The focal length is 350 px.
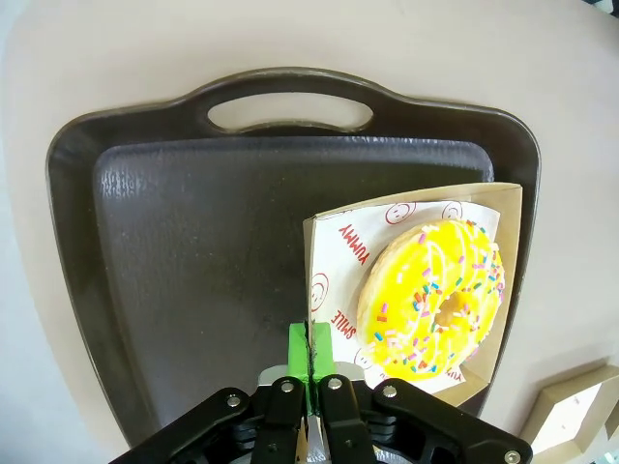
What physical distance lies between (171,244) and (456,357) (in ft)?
0.586

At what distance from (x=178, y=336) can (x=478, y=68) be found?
261 millimetres

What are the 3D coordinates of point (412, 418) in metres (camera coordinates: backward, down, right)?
(-0.084, 0.050, 0.029)

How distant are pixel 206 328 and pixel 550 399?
30.6 centimetres

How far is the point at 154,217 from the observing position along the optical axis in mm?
197

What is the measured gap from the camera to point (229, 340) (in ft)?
0.735

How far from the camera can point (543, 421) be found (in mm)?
244

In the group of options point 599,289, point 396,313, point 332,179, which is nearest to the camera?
point 396,313

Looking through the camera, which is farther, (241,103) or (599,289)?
(599,289)

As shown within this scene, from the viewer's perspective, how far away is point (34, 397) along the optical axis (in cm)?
25.3

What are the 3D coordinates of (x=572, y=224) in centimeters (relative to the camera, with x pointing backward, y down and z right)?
(-21.1, -0.9, 19.8)

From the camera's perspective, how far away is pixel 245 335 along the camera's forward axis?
22.3cm

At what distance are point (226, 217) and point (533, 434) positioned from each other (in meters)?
0.343

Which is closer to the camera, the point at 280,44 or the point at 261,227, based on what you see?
the point at 280,44

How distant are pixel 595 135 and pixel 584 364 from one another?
0.227m

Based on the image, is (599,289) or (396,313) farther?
(599,289)

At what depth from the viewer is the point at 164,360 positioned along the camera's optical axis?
0.229 meters

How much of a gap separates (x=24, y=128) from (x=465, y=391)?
13.67 inches

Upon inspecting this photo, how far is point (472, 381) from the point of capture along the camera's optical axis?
20.1 cm

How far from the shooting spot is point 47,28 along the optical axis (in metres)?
0.156

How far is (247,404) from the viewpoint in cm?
9.0

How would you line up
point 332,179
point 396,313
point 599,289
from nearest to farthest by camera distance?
point 396,313, point 332,179, point 599,289

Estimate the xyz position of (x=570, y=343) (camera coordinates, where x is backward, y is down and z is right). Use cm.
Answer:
(-24.7, 9.8, 24.0)
